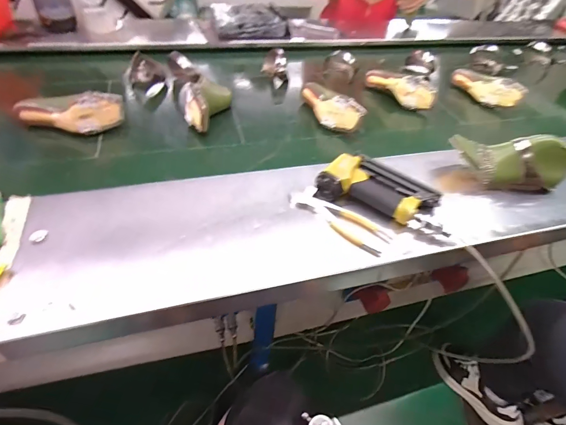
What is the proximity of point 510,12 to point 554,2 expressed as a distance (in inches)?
8.17

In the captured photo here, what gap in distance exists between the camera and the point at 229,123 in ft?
2.68

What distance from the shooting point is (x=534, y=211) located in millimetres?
618

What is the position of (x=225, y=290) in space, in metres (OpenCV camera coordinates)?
(-0.080, 0.109, 0.451)

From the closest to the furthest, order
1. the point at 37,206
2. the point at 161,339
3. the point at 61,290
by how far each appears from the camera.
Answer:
the point at 61,290
the point at 37,206
the point at 161,339

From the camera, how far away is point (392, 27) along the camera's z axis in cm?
157.2

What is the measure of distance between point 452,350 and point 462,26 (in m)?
1.74

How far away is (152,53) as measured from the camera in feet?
2.90

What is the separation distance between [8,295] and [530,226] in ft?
2.68

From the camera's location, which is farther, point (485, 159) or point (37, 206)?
point (485, 159)

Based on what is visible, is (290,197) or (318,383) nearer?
(290,197)

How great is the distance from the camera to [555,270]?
1.10 m

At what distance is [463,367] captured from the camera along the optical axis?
103.0 centimetres

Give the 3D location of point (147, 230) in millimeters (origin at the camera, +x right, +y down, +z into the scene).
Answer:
(-206, 27, 492)

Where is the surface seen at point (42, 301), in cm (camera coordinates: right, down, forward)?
(-30.0, 11.0, 40.4)

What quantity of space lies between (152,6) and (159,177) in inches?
38.33

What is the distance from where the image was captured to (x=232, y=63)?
1214 mm

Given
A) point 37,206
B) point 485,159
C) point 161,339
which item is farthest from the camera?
point 161,339

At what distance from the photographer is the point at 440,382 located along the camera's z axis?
42.00 inches

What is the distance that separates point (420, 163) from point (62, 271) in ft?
2.10

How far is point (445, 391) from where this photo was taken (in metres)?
1.04

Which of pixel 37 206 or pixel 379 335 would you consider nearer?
pixel 37 206

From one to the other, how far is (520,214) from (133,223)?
2.263ft
